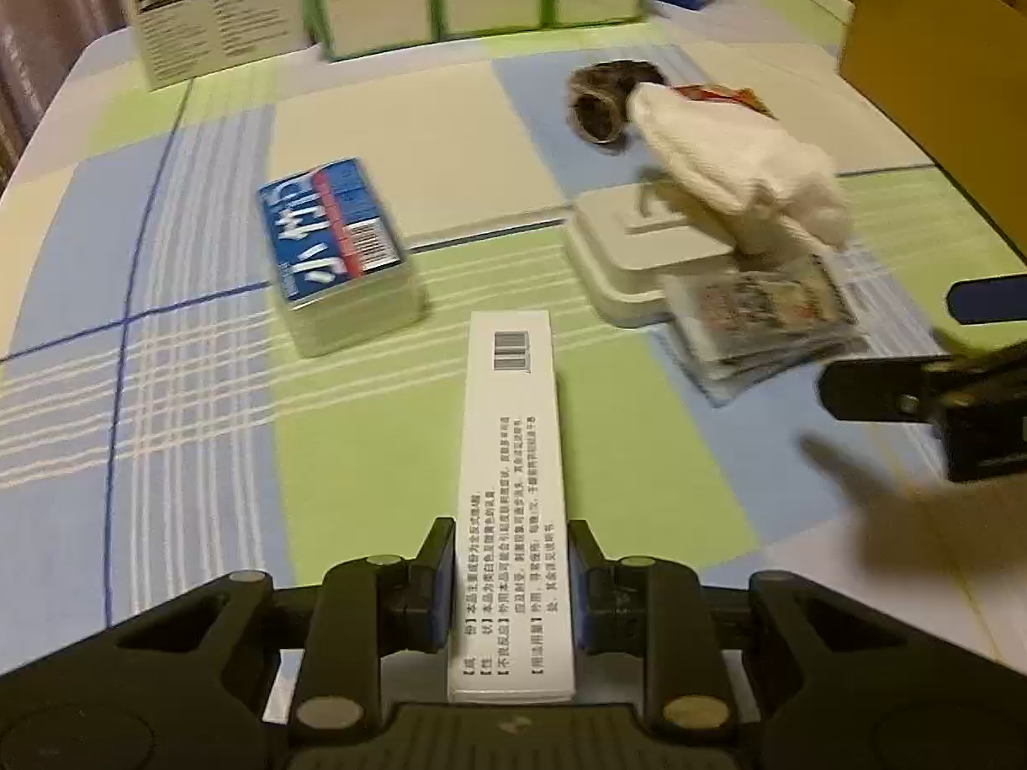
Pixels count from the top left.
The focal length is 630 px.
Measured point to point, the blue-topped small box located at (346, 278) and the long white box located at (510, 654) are 15.6 cm apart.
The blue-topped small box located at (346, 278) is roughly 5.1 cm across.
